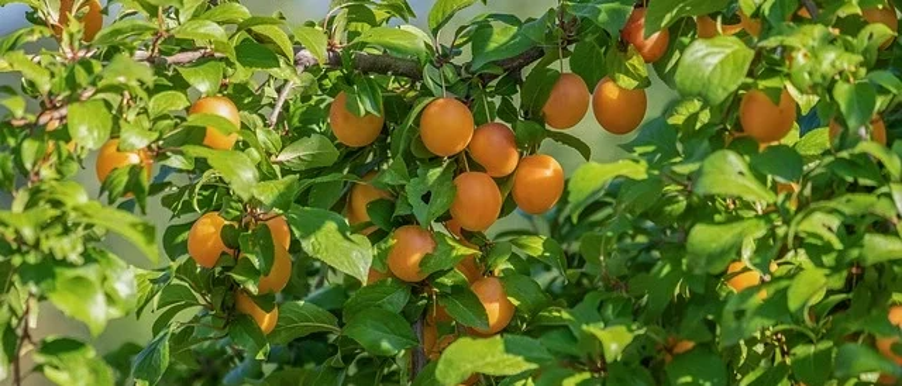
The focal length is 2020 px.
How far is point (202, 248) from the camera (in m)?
1.093
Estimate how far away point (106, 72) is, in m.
0.949
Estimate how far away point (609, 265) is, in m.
1.085
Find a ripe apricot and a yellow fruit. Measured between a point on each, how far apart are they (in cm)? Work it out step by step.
Ripe apricot: at (537, 183), depth ≈ 114.4 cm
Yellow fruit: at (475, 202), depth ≈ 111.4 cm
Offset across the image ≈ 3.7 cm
Depth offset = 114.4 - 111.4 = 3.0 cm
Straight-line distance = √(offset across the image² + depth offset²) = √(3.7² + 3.0²) = 4.8 cm
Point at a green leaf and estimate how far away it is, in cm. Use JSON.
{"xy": [730, 179], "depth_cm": 91.6}
